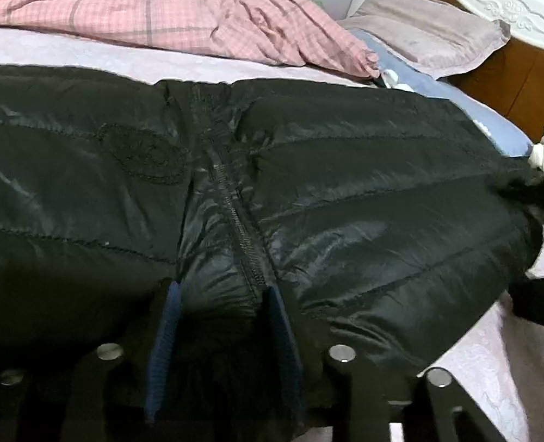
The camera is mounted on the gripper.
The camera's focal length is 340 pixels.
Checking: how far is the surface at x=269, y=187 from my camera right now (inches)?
5.9 in

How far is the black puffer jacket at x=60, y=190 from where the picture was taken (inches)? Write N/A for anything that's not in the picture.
3.8 in

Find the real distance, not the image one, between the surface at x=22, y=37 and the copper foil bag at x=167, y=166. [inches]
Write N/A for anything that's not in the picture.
N/A

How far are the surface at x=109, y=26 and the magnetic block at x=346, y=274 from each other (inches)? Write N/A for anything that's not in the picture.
N/A

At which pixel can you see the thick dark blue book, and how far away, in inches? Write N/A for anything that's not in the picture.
N/A

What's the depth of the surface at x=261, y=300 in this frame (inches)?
4.8 in

